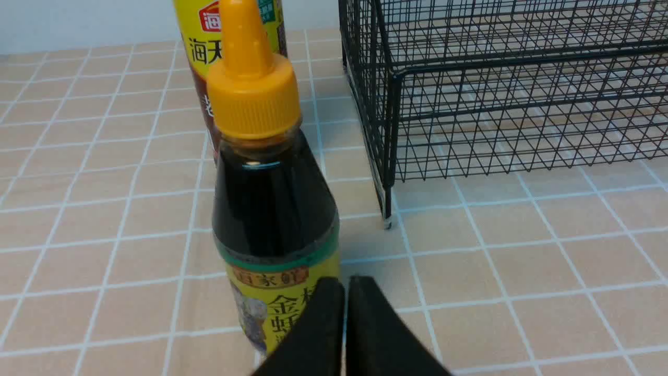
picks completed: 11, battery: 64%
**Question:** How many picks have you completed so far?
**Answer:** 11 picks.

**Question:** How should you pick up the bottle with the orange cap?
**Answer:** Grip it firmly around the body and keep it upright so it doesn't tip or leak.

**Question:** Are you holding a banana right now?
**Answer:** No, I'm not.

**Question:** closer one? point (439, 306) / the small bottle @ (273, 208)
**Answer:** The small bottle @ (273, 208) is the nearer one.

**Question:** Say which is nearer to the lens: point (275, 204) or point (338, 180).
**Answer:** Point (275, 204) is closest.

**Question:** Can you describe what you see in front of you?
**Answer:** Two bottles with yellow labels stand near a black wire mesh basket or rack on a tan tiled surface, with a dark gripper tip at the bottom of the view.

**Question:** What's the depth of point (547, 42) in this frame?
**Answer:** I'd say 53 cm.

